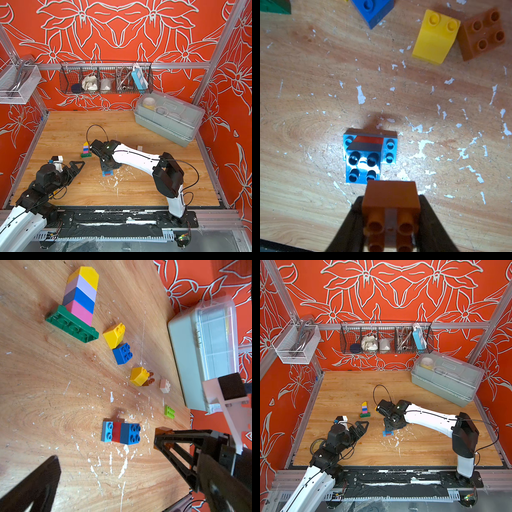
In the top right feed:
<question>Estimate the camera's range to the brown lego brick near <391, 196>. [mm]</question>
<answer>78 millimeters.</answer>
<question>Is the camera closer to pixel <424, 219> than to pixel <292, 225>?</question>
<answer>Yes</answer>
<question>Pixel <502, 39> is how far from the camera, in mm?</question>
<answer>Close to 123 millimeters.</answer>
